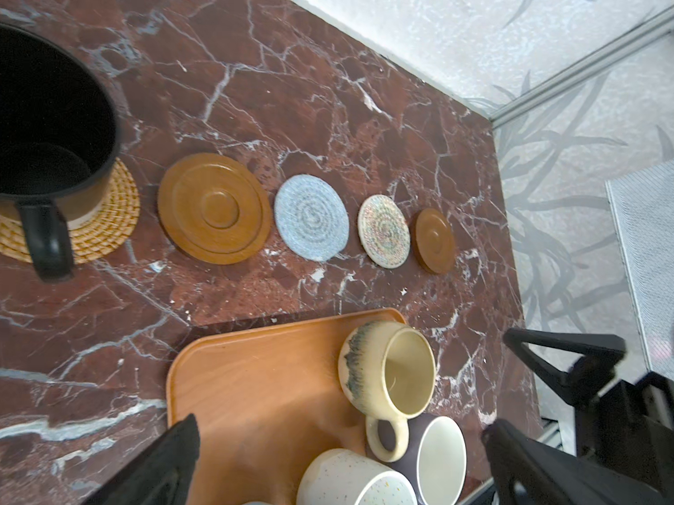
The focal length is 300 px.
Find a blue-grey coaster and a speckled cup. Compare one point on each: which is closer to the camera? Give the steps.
Blue-grey coaster: at (312, 221), depth ≈ 37.7 cm
Speckled cup: at (353, 495), depth ≈ 25.2 cm
Comparison: 25.2 < 37.7
Closer: speckled cup
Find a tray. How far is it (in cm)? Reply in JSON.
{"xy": [256, 382], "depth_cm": 30.7}
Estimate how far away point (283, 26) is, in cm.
40.8
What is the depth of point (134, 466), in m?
0.072
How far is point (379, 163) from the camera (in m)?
0.482
